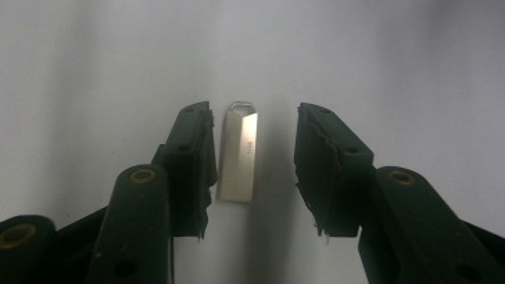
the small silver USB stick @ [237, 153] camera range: 5 in.
